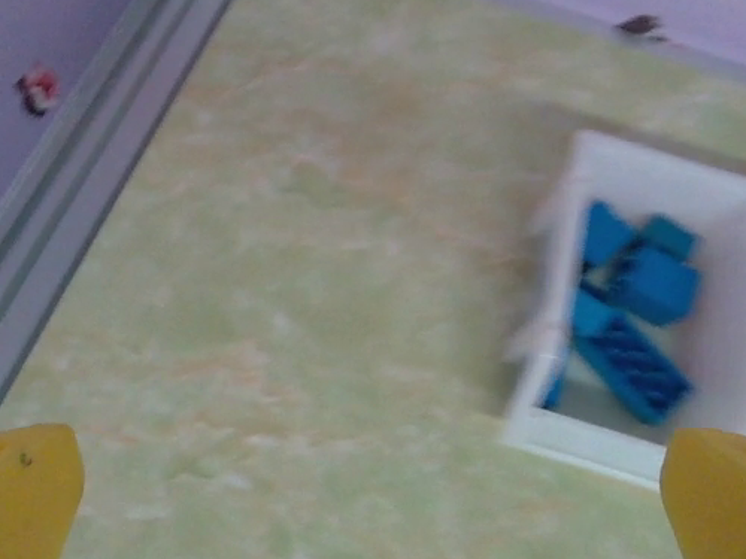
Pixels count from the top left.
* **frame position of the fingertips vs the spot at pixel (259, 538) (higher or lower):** Higher.
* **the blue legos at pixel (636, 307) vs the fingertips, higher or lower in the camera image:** Higher.
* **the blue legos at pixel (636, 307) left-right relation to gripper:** Right.
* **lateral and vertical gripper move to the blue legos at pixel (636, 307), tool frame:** 6.6 inches to the right, then 5.8 inches down.
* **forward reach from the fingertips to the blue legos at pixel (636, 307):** 9.2 inches.
